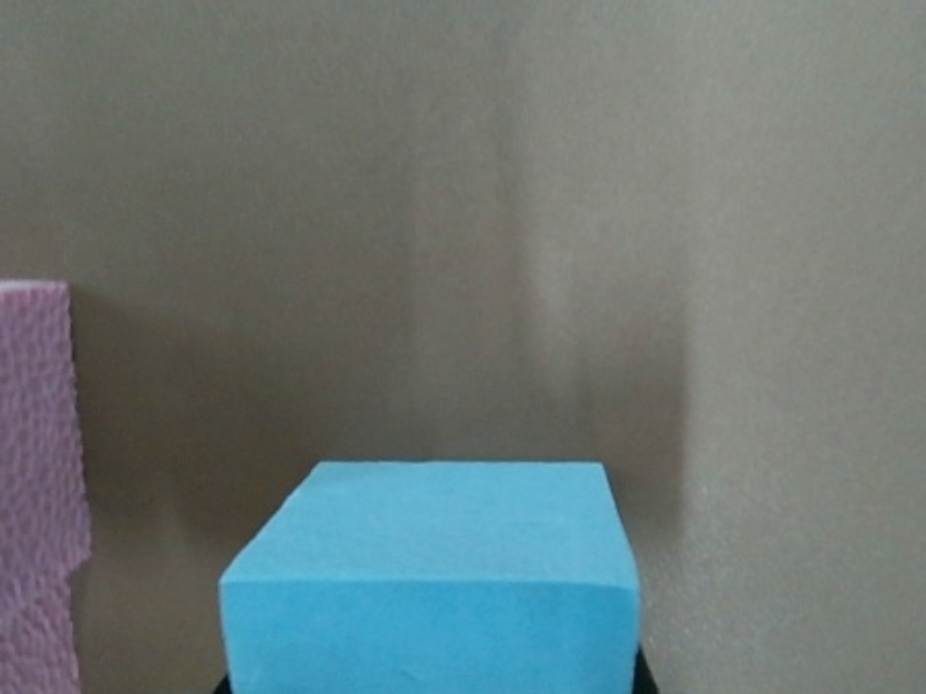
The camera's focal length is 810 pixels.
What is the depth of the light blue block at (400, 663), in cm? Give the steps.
Actual span ≈ 5.7 cm
Edges: (228, 663), (632, 663)
Apparent span = 632 - 228 = 404 px
Distance from the camera = focal length * actual span / apparent span = 810 * 5.7 / 404 = 11.4 cm
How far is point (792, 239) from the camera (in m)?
0.158
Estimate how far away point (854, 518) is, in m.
0.168
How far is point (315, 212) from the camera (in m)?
0.159
